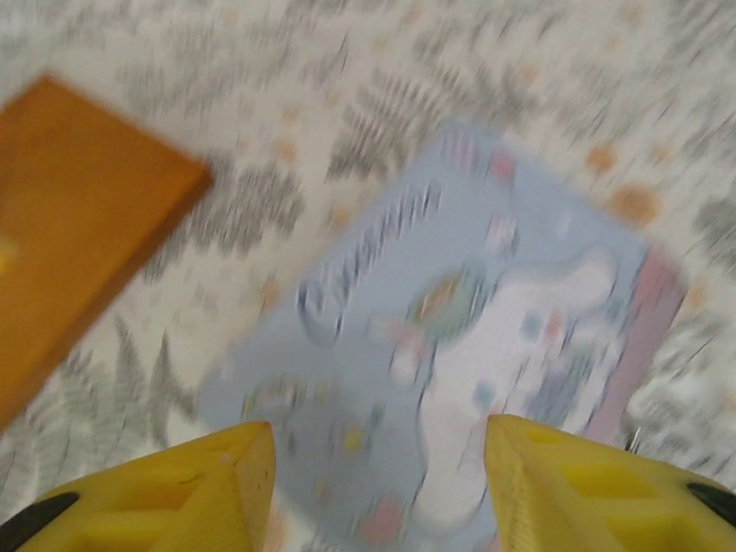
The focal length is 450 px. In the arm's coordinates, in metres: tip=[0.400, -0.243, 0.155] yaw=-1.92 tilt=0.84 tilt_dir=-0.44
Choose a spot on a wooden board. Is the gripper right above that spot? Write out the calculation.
Wooden board: at (96, 192)
Going straight down, the gripper lands at: (350, 449)
Gap right in the image ~ -0.141 m
Gap up in the image ~ 0.132 m
Image right, in the arm's axes = (cos(yaw), sin(yaw)) = (cos(-1.92), sin(-1.92)) = (-0.342, -0.940)
Image up, in the arm's axes = (-sin(yaw), cos(yaw)) = (0.940, -0.342)
Move = gap right * image right + gap up * image up = -0.141 * (-0.342, -0.940) + 0.132 * (0.940, -0.342) = (0.172, 0.087) m
Target = tip + move = (0.400, -0.243) + (0.172, 0.087) = (0.572, -0.156) m
Length of the move = sqrt(0.172**2 + 0.087**2) = 0.193 m
Lined up (within 0.02 m)? 0.193 >= 0.02, so no
